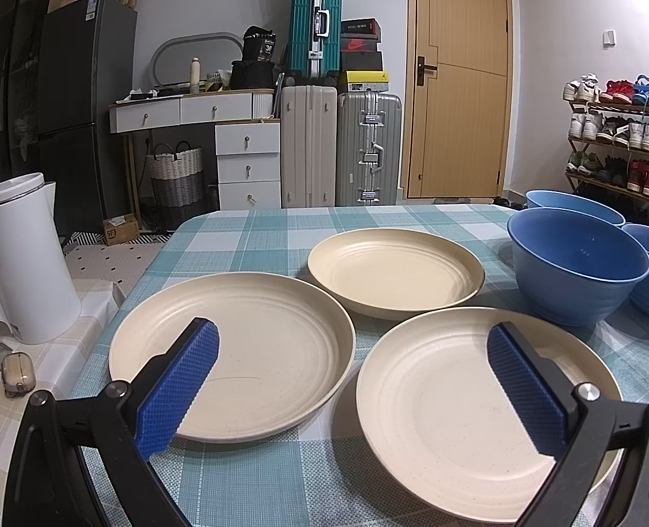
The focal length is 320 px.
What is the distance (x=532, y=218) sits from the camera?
0.375m

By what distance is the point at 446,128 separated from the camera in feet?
8.250

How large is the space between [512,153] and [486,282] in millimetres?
2979

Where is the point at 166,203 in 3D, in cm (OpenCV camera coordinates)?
(-108.5, -38.1, 198.4)

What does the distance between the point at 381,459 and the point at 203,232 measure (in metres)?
0.532

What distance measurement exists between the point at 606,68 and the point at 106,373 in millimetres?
2897

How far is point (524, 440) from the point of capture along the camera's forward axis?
185 millimetres

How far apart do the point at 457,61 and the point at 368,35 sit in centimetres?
100.6

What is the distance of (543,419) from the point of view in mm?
65

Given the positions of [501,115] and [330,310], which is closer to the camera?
[330,310]

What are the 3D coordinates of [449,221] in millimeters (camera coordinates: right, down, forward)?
(270, -88, 658)

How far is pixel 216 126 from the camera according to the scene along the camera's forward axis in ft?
5.761

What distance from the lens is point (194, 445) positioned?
0.668 feet

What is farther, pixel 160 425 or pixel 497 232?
pixel 497 232

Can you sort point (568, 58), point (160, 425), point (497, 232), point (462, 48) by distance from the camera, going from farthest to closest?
point (462, 48)
point (568, 58)
point (497, 232)
point (160, 425)

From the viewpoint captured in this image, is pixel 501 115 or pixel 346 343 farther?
pixel 501 115

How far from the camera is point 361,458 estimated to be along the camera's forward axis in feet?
0.665

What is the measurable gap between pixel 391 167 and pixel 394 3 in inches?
57.77

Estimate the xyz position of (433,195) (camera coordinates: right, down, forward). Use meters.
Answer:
(1.003, -0.620, 2.810)

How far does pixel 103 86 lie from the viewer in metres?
1.590

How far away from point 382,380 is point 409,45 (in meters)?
2.744

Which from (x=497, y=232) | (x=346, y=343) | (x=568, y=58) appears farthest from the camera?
(x=568, y=58)

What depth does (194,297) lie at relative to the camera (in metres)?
0.362
